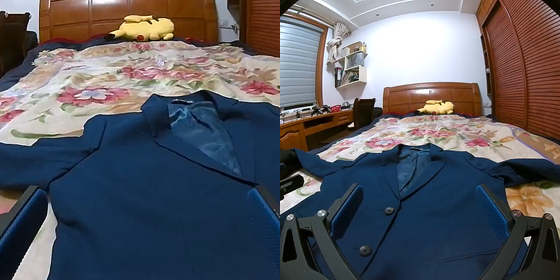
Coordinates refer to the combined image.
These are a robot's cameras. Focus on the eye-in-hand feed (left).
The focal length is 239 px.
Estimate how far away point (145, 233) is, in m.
0.207
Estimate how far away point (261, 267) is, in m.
0.155
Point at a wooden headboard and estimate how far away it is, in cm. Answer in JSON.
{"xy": [129, 10], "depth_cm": 171.8}
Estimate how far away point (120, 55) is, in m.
1.363
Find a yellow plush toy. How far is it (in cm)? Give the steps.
Location: (145, 28)
Edge pixels: (118, 27), (174, 29)
Size in the image = √((174 − 118)² + (29 − 27)²) = 56 px
Actual size ≈ 39.5 cm
Distance = focal length × actual size ÷ size in the image = 239 × 39.5 ÷ 56 = 168.6 cm
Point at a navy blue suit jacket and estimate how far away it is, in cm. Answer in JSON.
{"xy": [152, 183], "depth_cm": 27.4}
